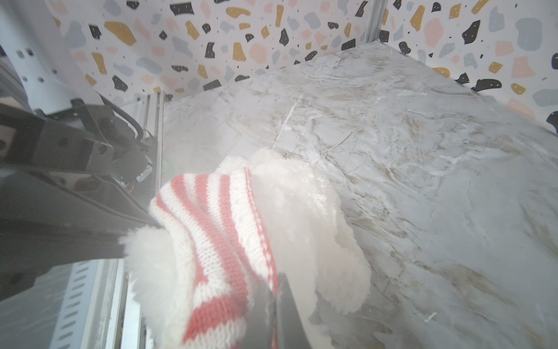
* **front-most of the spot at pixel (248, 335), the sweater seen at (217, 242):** spot at pixel (248, 335)
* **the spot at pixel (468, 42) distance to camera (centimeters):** 46.1
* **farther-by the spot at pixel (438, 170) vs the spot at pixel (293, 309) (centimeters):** 26.2
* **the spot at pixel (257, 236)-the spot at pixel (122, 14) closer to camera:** spot at pixel (257, 236)
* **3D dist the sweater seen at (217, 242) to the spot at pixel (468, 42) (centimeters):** 68.4
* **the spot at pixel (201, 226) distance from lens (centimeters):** 10.6
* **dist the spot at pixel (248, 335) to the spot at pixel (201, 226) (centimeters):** 5.8
